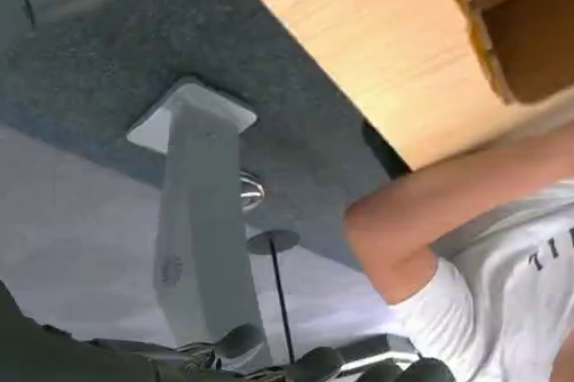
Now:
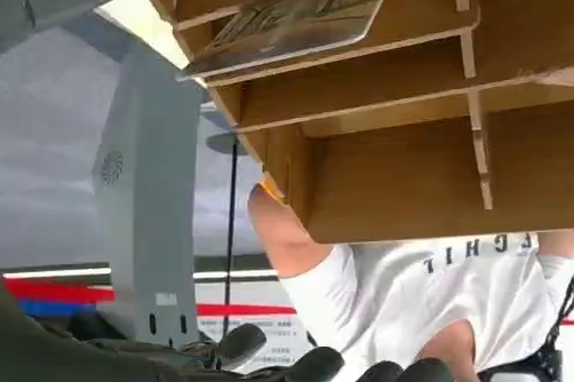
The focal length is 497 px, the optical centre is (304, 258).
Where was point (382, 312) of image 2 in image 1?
[505, 324]
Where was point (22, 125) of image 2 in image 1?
[70, 271]
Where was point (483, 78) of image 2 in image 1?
out of view
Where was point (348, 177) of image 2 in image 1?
[545, 37]
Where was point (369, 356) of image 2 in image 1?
[502, 375]
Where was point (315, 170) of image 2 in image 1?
[502, 46]
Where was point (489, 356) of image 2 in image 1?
out of view
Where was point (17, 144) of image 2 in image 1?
[67, 292]
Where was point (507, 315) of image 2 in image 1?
out of view
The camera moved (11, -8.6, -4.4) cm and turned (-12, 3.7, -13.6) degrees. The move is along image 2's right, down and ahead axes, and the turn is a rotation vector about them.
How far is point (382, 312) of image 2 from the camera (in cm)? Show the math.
Match in image 1: (505, 324)
Lens distortion: small
With the camera's turn undone = (505, 324) rotated by (12, -3.7, 13.6) degrees = (458, 260)
Disparity in x = 458 - 382 = 76 px
Pixels from centre = 458 - 304 = 154 px
Depth = (focal length × move right - pixels from centre × move ahead) / disparity = (497 × 11 - 154 × (-4.4)) / 76 = (5467 - (-677.6)) / 76 = 6144.6 / 76 = 80.9 cm
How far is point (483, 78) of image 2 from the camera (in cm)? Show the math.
Match in image 1: out of view, so can't triangulate
Estimated depth ≈ 17.6 cm
